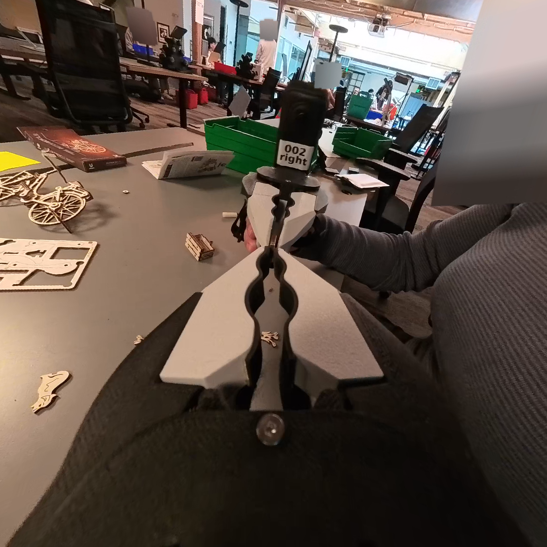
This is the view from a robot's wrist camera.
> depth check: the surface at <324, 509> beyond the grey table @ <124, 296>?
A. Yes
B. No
B
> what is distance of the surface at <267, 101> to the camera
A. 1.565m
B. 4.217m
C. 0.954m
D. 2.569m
B
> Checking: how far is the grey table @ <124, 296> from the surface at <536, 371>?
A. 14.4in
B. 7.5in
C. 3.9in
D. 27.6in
A
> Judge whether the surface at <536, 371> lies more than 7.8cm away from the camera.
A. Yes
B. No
A
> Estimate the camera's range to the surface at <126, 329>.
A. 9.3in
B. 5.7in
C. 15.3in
A
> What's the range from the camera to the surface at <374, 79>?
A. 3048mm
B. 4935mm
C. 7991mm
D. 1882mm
B
